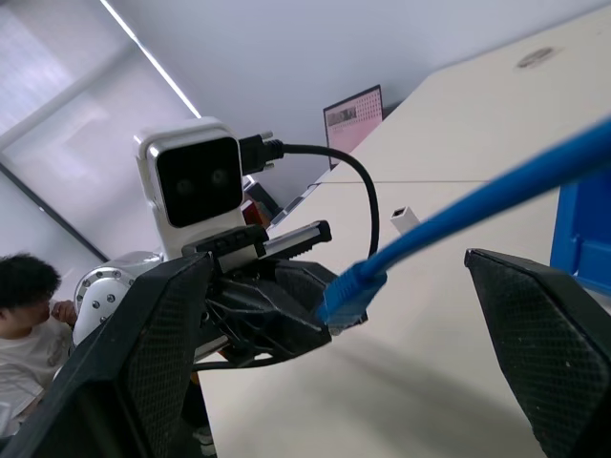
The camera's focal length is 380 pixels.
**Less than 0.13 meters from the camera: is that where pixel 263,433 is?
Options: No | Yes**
No

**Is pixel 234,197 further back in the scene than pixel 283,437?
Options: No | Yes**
No

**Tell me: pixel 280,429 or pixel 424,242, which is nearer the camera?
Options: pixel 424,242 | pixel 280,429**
pixel 424,242

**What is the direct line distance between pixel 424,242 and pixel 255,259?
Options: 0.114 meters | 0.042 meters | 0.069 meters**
0.114 meters

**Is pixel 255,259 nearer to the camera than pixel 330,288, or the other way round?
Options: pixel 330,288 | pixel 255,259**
pixel 330,288

